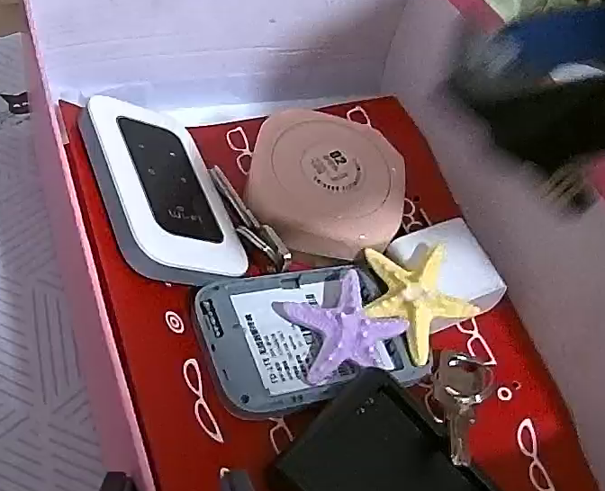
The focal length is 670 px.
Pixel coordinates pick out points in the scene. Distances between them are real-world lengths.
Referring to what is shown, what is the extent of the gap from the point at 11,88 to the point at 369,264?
21.8 centimetres

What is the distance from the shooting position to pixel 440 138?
0.36 meters

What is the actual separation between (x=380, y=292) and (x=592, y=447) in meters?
0.12

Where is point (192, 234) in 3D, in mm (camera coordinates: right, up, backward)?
(-45, 5, -274)

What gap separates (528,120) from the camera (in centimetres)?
14.3

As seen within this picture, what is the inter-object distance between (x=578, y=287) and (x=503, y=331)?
0.152 feet

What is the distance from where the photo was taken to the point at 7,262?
0.922 feet

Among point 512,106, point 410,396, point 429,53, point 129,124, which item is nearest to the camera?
point 512,106

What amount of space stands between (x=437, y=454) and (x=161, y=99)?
0.733ft

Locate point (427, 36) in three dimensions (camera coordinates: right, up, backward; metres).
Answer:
(0.070, 0.113, -0.348)

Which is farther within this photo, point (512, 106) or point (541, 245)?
point (541, 245)

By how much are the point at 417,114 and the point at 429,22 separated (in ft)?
0.18

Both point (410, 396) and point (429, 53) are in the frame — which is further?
point (429, 53)

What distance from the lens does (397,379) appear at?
0.27 metres

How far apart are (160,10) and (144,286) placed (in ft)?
0.45

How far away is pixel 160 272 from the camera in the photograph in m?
0.26

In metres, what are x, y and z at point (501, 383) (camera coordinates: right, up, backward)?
(0.091, -0.059, -0.291)

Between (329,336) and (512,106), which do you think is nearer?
(512,106)

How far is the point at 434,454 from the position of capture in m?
0.25

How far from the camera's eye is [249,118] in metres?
0.36

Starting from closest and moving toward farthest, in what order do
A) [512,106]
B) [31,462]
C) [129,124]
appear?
1. [512,106]
2. [31,462]
3. [129,124]

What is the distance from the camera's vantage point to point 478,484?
246 millimetres

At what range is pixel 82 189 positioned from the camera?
0.887 ft
